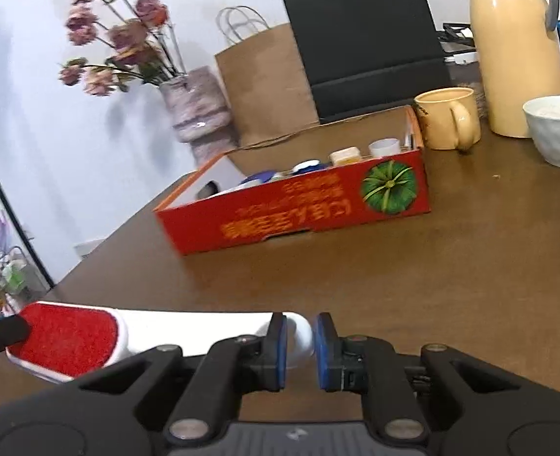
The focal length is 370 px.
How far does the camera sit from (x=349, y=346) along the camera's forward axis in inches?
3.85

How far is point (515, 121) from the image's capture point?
0.428m

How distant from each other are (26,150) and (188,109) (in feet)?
3.128

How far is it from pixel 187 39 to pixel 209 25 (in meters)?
0.068

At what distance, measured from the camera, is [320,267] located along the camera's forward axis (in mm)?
339

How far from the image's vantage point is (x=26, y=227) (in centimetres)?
148.1

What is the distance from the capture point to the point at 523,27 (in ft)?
1.151

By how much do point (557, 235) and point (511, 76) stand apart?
0.279 meters

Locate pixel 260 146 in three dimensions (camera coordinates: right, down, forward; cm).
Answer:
(-3.4, -13.7, 60.4)

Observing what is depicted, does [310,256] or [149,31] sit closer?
[310,256]

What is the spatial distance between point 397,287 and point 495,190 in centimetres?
17.9

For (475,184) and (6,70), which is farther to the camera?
(6,70)

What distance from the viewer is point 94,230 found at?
1.266 metres

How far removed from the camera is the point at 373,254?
32.8 centimetres

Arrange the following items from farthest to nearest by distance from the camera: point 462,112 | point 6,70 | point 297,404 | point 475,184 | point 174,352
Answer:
point 6,70 → point 462,112 → point 475,184 → point 297,404 → point 174,352

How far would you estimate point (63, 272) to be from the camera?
1530mm

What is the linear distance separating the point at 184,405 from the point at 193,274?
0.366 m

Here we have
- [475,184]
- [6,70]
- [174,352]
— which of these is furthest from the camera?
[6,70]

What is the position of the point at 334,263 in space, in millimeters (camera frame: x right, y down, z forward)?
(51, 33, 338)

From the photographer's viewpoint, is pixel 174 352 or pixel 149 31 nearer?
pixel 174 352

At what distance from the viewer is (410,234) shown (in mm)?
335

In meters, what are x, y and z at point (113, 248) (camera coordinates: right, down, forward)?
(-0.306, 0.036, 0.623)

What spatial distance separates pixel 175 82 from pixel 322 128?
358 millimetres
